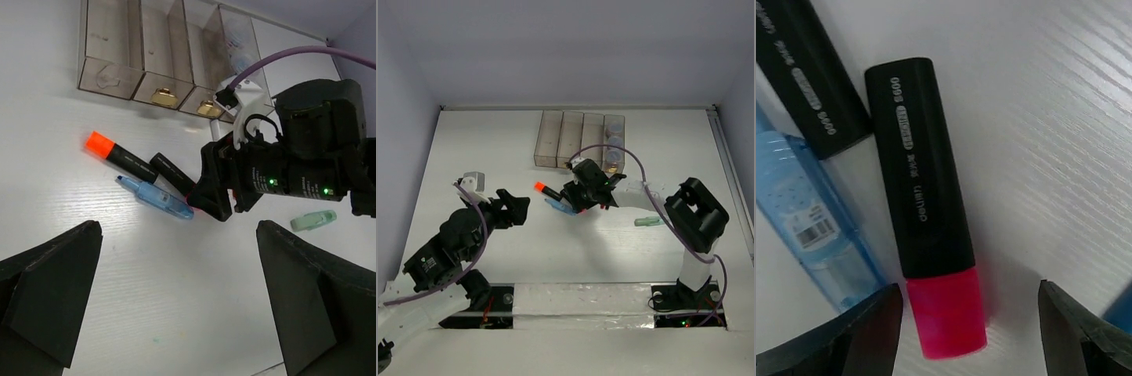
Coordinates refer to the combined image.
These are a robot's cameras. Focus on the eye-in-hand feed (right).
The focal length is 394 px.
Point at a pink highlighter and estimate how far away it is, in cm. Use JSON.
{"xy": [924, 197], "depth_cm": 13.3}
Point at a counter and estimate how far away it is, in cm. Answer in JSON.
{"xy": [1110, 120], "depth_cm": 13.5}
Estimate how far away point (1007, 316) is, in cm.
15.9
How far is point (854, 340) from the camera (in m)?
0.095
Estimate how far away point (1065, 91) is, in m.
0.133
